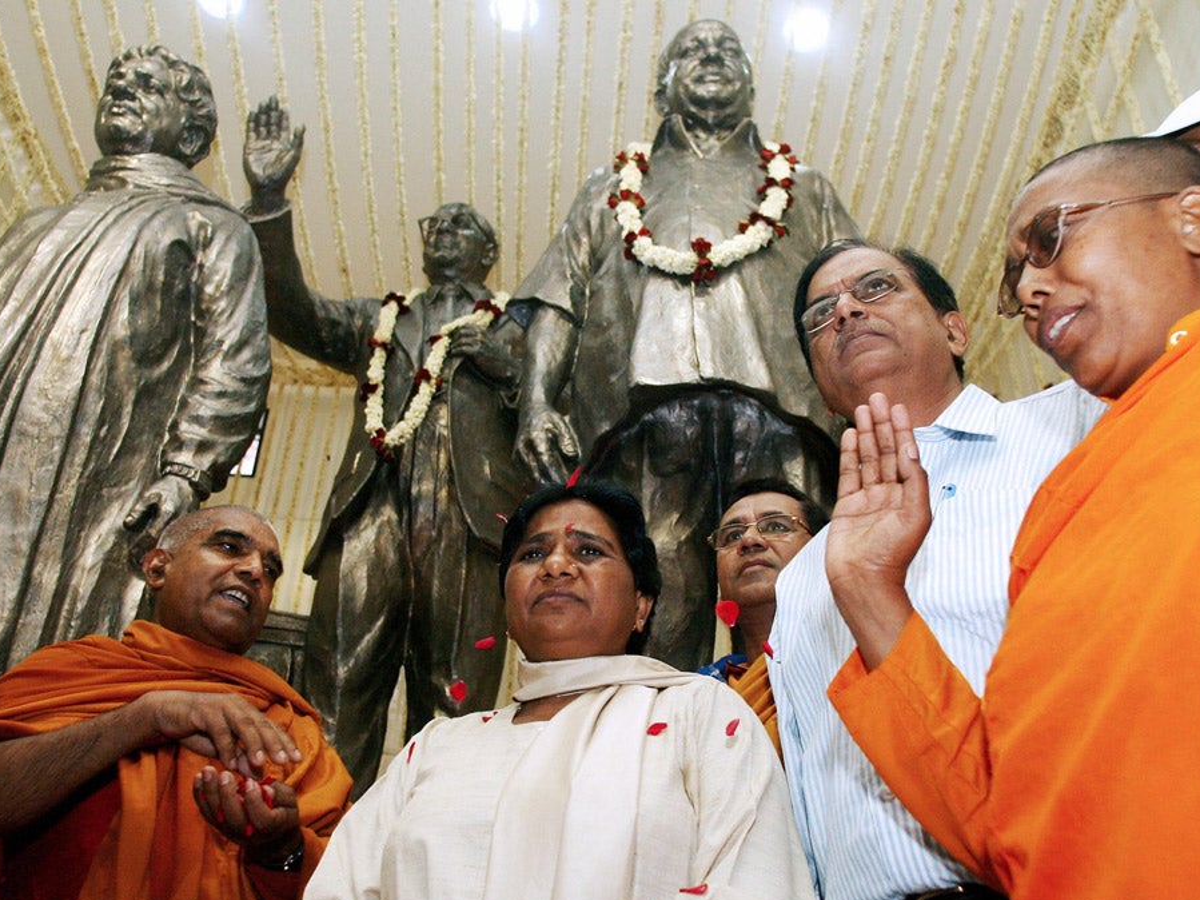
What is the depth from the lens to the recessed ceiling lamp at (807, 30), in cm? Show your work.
Edge pixels: (807, 6), (807, 54)
Actual span across the view ≈ 20.2 cm
Span in pixels = 54 - 6 = 48 px
Focal length ≈ 1130 px
Distance from the camera = focal length · actual span / span in pixels = 1130 · 20.2 / 48 = 475.5 cm
